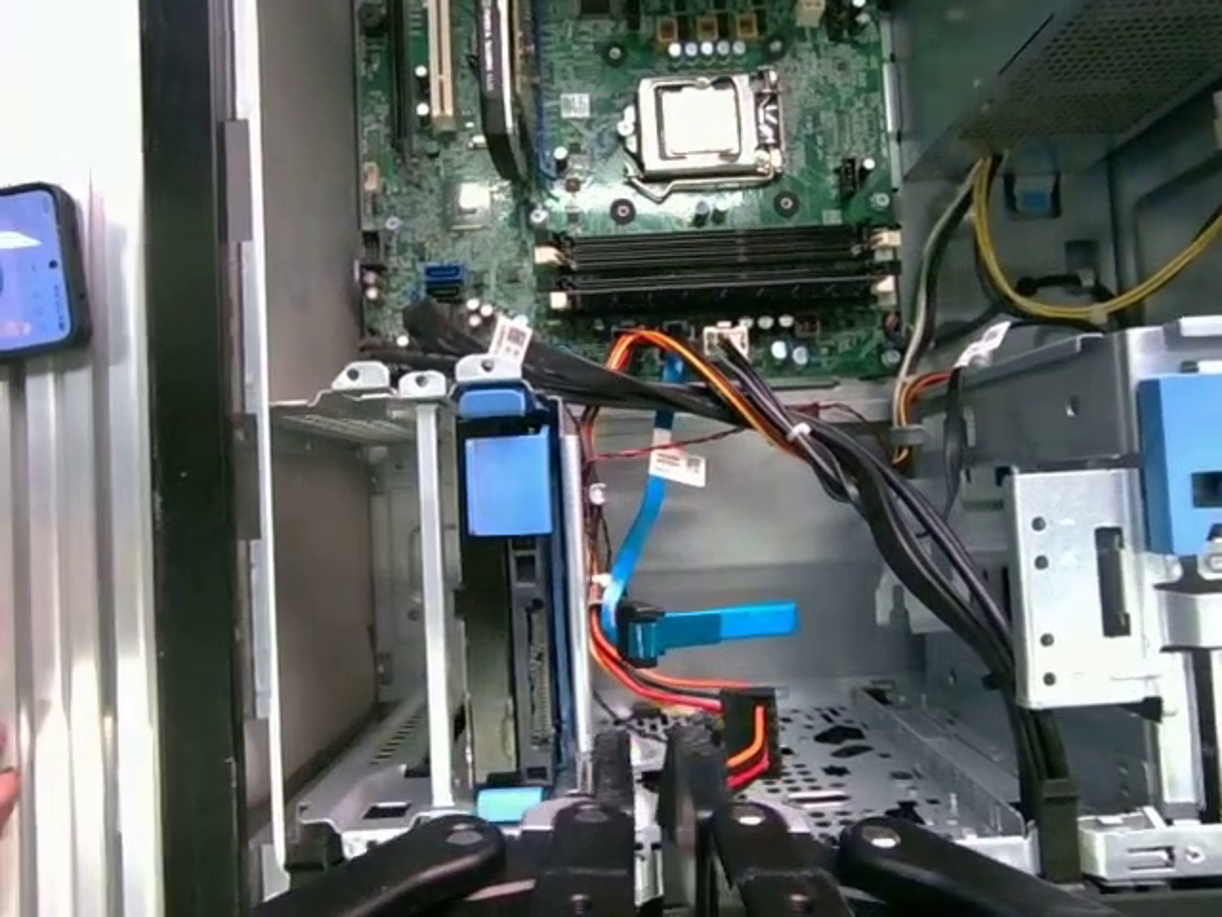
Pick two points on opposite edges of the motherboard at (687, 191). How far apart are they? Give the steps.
True size ≈ 24.3 cm
Endpoints: (361, 191), (892, 191)
Size in pixels = 892 - 361 = 531 px
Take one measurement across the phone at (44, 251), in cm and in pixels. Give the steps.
True size ≈ 7.9 cm
Endpoints: (44, 184), (44, 352)
Size in pixels = 352 - 184 = 168 px
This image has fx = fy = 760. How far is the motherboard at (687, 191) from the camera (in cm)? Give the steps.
Depth = focal length * true size / size in pixels = 760 * 24.3 / 531 = 34.8 cm
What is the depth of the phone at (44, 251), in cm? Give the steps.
Depth = focal length * true size / size in pixels = 760 * 7.9 / 168 = 35.7 cm
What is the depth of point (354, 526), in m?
0.329
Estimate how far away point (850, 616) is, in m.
0.355
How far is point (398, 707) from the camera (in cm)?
33.8
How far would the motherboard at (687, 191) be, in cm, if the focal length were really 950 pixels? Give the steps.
Depth = focal length * true size / size in pixels = 950 * 24.3 / 531 = 43.5 cm
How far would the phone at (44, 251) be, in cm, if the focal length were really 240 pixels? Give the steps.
Depth = focal length * true size / size in pixels = 240 * 7.9 / 168 = 11.3 cm
